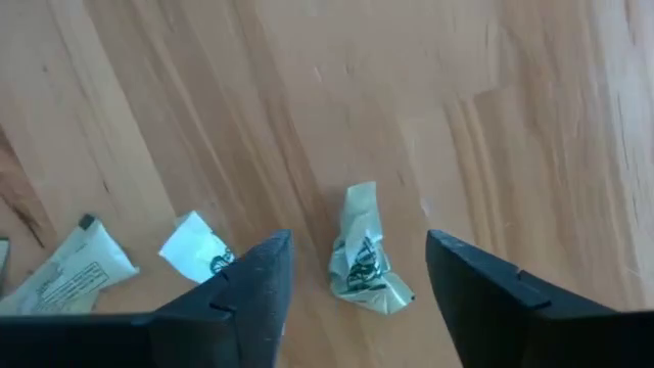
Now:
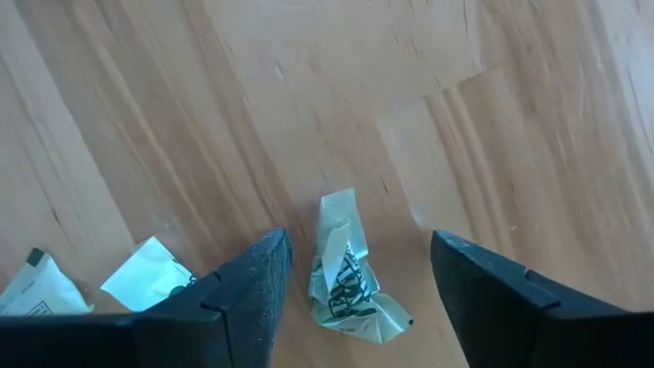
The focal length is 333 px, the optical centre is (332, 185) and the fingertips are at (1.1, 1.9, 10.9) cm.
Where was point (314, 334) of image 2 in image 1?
[331, 304]
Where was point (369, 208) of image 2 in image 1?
[387, 198]
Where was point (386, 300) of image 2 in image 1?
[394, 278]
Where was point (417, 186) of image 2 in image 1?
[429, 182]
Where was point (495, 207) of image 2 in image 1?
[493, 206]
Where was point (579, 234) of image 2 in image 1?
[561, 233]
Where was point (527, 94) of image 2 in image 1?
[532, 111]
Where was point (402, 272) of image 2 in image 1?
[409, 254]
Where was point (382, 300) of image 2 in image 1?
[391, 278]
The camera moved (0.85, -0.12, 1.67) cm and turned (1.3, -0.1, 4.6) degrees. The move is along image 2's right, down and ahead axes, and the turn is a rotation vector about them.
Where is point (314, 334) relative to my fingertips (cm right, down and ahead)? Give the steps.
In image 1: (331, 304)
Lens distortion: small
Without the rotation = (331, 304) rotated by (-1.3, 0.1, -4.6) degrees = (342, 312)
Disparity in x = 342 - 314 = 28 px
Pixels from centre = 342 - 332 = 10 px
Depth = (focal length * move right - pixels from centre * move ahead) / disparity = (333 * 0.85 - 10 * 1.67) / 28 = (283.05 - 16.7) / 28 = 266.35 / 28 = 9.5 cm
Right of the camera = (x - centre x) * depth / focal length = (314 - 332) * 9.5 / 333 = -0.5 cm
Down from the camera = (y - centre y) * depth / focal length = (334 - 185) * 9.5 / 333 = 4.3 cm
From the fingertips = (right, down, depth) - fingertips = (-0.5, 4.3, 9.5) - (1.1, 1.9, 10.9) = (-1.6, 2.4, -1.4) cm
Between the fingers? maybe
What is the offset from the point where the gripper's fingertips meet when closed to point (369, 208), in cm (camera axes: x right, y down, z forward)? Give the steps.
In image 1: (387, 198)
Lens distortion: small
Without the rotation = (387, 198) rotated by (-1.3, 0.1, -4.6) degrees = (389, 201)
Disparity in x = 389 - 369 = 20 px
Pixels from centre = 389 - 332 = 57 px
Depth = (focal length * move right - pixels from centre * move ahead) / disparity = (333 * 0.85 - 57 * 1.67) / 20 = (283.05 - 95.19) / 20 = 187.86 / 20 = 9.4 cm
Right of the camera = (x - centre x) * depth / focal length = (369 - 332) * 9.4 / 333 = 1.0 cm
Down from the camera = (y - centre y) * depth / focal length = (208 - 185) * 9.4 / 333 = 0.6 cm
From the fingertips = (right, down, depth) - fingertips = (1.0, 0.6, 9.4) - (1.1, 1.9, 10.9) = (-0.1, -1.3, -1.5) cm
Between the fingers? maybe
